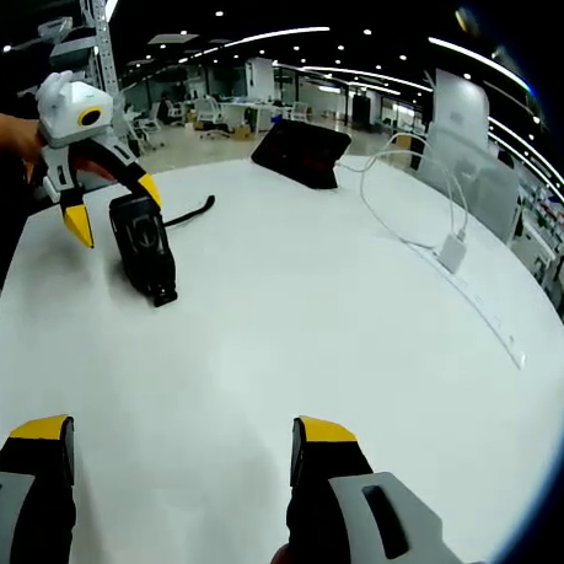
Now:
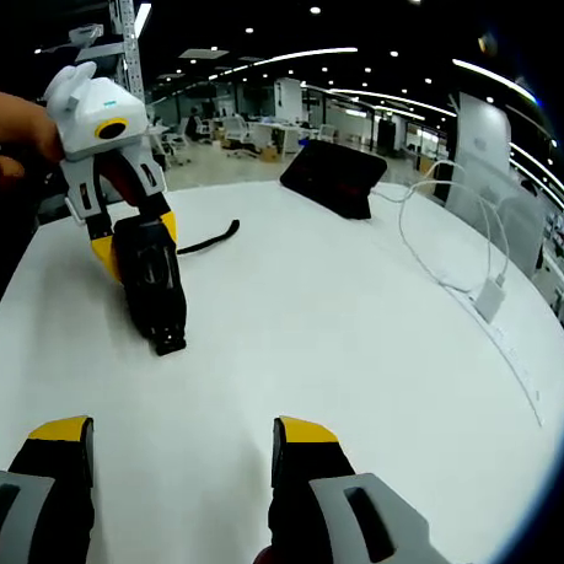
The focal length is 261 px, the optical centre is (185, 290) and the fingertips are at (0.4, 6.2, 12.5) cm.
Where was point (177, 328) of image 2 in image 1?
[169, 283]
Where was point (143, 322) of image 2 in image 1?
[139, 281]
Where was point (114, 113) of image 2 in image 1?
[93, 103]
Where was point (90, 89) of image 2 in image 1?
[72, 87]
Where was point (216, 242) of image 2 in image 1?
[195, 216]
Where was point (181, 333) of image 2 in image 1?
[172, 286]
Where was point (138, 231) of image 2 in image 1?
[130, 206]
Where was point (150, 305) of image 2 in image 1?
[145, 266]
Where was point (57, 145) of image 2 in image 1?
[40, 139]
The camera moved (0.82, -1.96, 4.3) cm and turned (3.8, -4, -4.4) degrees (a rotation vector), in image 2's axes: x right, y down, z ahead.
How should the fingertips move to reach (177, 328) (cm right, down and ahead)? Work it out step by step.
Same point in image 1: (169, 283)
Lens distortion: small
With the camera's turn undone = (169, 283) rotated by (-3.8, 4, 4.4) degrees = (187, 300)
Parallax in y = 300 - 328 = -28 px
Pixels from centre = 300 - 290 = 10 px
Depth = (focal length · move down - pixels from centre · move ahead) / parallax = (261 · (-1.96) - 10 · 4.3) / (-28) = (-511.56 - 43) / (-28) = -554.56 / (-28) = 19.8 cm
Right of the camera = (x - centre x) · depth / focal length = (177 - 185) · 19.8 / 261 = -0.6 cm
Down from the camera = (y - centre y) · depth / focal length = (328 - 290) · 19.8 / 261 = 2.9 cm
From the fingertips = (right, down, depth) - fingertips = (-0.6, 2.9, 19.8) - (0.4, 6.2, 12.5) = (-1.0, -3.3, 7.3) cm
Between the fingers? no
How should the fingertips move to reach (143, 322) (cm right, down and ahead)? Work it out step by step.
Same point in image 1: (139, 281)
Lens distortion: small
With the camera's turn undone = (139, 281) rotated by (-3.8, 4, 4.4) degrees = (158, 296)
Parallax in y = 296 - 322 = -26 px
Pixels from centre = 296 - 290 = 6 px
Depth = (focal length · move down - pixels from centre · move ahead) / parallax = (261 · (-1.96) - 6 · 4.3) / (-26) = (-511.56 - 25.8) / (-26) = -537.36 / (-26) = 20.7 cm
Right of the camera = (x - centre x) · depth / focal length = (143 - 185) · 20.7 / 261 = -3.3 cm
Down from the camera = (y - centre y) · depth / focal length = (322 - 290) · 20.7 / 261 = 2.5 cm
From the fingertips = (right, down, depth) - fingertips = (-3.3, 2.5, 20.7) - (0.4, 6.2, 12.5) = (-3.7, -3.7, 8.2) cm
Between the fingers? no
